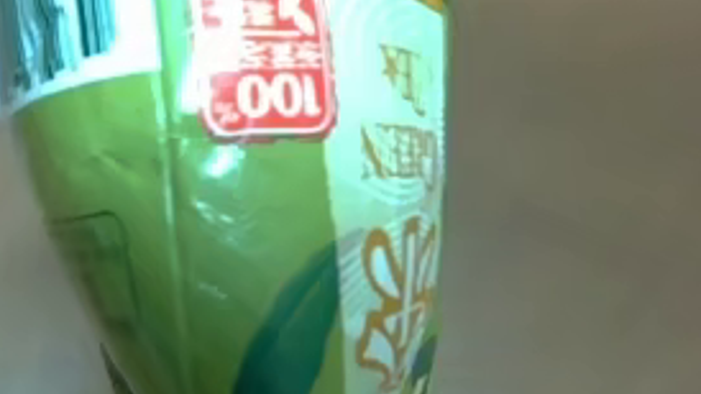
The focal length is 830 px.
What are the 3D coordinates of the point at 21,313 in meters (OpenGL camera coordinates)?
(-0.107, -0.038, -0.261)

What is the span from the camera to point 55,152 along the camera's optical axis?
0.248 ft

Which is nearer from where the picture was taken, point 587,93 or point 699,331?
point 699,331

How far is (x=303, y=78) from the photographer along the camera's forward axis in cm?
7.7

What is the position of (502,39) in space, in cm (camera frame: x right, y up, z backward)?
(6.2, 6.5, -35.6)

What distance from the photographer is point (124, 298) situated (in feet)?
0.246

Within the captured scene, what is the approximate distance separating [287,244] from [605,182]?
0.288 m

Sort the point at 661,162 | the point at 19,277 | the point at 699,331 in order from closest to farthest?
the point at 19,277 < the point at 699,331 < the point at 661,162

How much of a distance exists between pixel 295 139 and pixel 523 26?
30.3cm

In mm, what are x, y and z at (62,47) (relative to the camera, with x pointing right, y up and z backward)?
(-26, 14, -74)

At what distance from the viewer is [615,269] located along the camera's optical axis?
32.9cm

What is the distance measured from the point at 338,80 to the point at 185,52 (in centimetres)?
1.5

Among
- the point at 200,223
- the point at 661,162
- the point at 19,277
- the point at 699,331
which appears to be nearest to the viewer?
the point at 200,223

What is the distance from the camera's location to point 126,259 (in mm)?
74

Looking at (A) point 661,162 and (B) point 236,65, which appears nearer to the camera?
(B) point 236,65

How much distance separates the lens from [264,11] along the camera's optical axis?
0.075 meters

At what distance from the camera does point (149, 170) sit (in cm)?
7.2

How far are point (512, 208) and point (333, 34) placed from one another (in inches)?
10.09

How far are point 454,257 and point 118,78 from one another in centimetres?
24.8

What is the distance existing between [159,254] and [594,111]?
30.8 centimetres

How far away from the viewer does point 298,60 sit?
3.01 inches

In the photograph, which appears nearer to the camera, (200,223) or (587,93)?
(200,223)

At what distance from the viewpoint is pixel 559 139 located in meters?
0.345
